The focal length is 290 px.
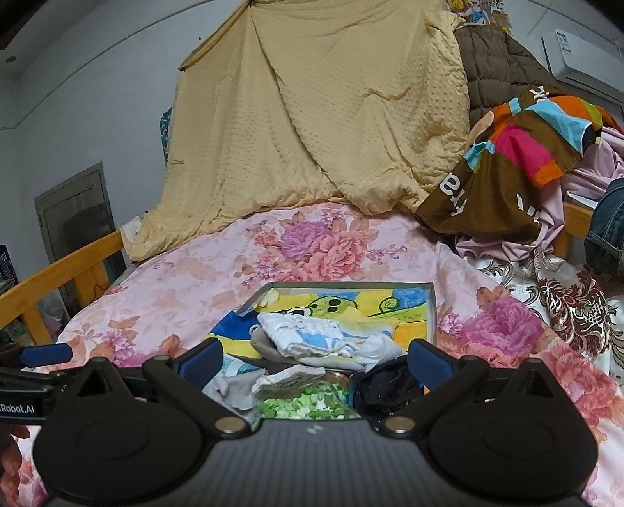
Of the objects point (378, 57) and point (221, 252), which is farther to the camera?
point (378, 57)

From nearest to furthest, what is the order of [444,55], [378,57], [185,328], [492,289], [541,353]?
[541,353]
[492,289]
[185,328]
[444,55]
[378,57]

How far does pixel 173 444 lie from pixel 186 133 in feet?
4.27

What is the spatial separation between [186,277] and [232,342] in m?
0.24

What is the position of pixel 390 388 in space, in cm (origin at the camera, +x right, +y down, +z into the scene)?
(8.5, 13.3, 30.3)

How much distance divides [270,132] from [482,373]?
1017 mm

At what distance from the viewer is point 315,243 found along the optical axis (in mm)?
737

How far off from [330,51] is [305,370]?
1155mm

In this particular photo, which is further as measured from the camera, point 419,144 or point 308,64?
point 308,64

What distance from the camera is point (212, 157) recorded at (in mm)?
1015

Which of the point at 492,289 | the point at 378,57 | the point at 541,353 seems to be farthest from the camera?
the point at 378,57

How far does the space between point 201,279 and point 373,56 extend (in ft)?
3.28

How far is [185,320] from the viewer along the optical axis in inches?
19.50

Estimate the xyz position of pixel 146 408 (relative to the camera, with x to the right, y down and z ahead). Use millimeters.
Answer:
(-42, 34, 57)

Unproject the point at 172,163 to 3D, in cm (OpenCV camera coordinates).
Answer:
(-60.8, -45.7, 106.1)

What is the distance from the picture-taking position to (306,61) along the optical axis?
3.015 feet

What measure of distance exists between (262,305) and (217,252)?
24.0cm

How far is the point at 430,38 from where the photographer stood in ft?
2.06

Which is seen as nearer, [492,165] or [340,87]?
[492,165]

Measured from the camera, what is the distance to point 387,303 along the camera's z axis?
1.748 ft

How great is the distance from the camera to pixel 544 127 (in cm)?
40.4

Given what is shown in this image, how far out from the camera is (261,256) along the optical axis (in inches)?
28.45

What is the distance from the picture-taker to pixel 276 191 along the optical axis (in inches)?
32.27
